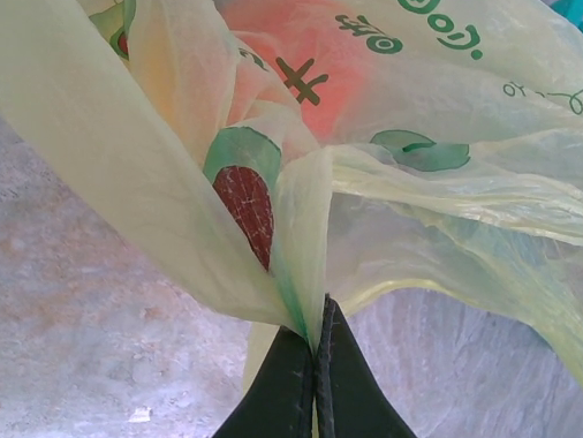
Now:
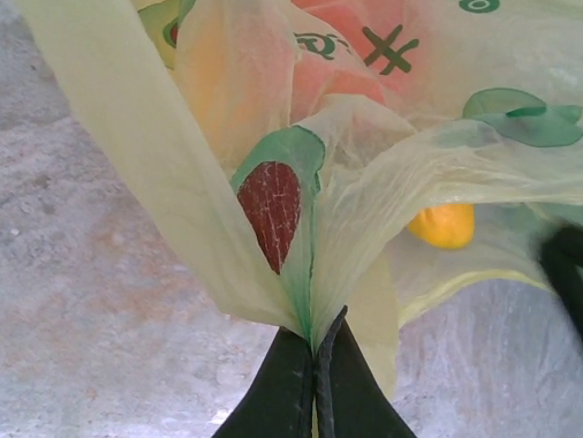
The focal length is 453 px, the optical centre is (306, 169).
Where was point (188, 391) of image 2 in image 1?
[102, 393]
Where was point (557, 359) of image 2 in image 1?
[472, 331]
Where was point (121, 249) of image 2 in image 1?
[22, 255]
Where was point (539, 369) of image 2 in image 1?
[456, 342]
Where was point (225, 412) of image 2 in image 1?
[143, 410]
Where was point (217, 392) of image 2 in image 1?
[134, 391]
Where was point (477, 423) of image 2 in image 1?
[398, 397]
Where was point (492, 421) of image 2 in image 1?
[412, 394]
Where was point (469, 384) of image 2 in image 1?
[390, 361]
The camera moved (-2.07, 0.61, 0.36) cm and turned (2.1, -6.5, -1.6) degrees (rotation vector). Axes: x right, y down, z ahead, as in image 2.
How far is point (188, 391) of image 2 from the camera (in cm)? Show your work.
In image 1: (102, 393)
Lens distortion: small
With the camera's turn undone = (102, 393) rotated by (-2.1, 6.5, 1.6) degrees = (152, 399)
Disparity in x = 152 - 188 = -36 px
Pixels from centre = 152 - 306 = -154 px
Depth = (focal length * move right - pixels from centre * move ahead) / disparity = (453 * (-2.07) - (-154) * 0.36) / (-36) = (-937.71 - (-55.44)) / (-36) = -882.27 / (-36) = 24.5 cm
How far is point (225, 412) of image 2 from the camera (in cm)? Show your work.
In image 1: (143, 410)
Lens distortion: small
With the camera's turn undone = (143, 410) rotated by (-2.1, 6.5, 1.6) degrees = (190, 419)
Disparity in x = 190 - 225 = -35 px
Pixels from centre = 190 - 306 = -116 px
Depth = (focal length * move right - pixels from centre * move ahead) / disparity = (453 * (-2.07) - (-116) * 0.36) / (-35) = (-937.71 - (-41.76)) / (-35) = -895.95 / (-35) = 25.6 cm
